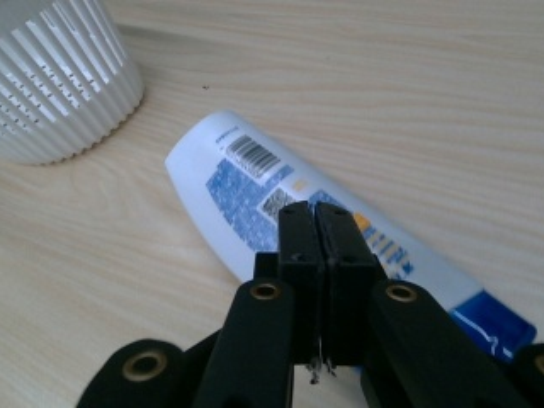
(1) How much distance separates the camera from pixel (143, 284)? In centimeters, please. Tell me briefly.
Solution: 18.7 centimetres.
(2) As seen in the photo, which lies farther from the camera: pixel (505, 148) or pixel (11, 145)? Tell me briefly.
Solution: Pixel (11, 145).
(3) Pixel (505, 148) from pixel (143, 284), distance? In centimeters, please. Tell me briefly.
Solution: The distance is about 19.7 centimetres.
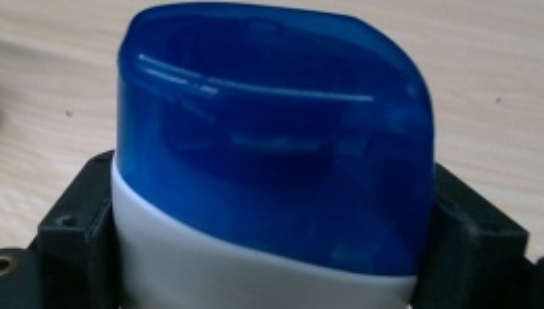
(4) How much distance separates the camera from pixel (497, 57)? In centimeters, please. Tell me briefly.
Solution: 31.2 centimetres.
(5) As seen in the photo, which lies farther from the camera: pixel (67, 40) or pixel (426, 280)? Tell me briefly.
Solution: Pixel (67, 40).
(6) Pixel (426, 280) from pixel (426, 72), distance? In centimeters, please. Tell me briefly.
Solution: The distance is about 24.1 centimetres.
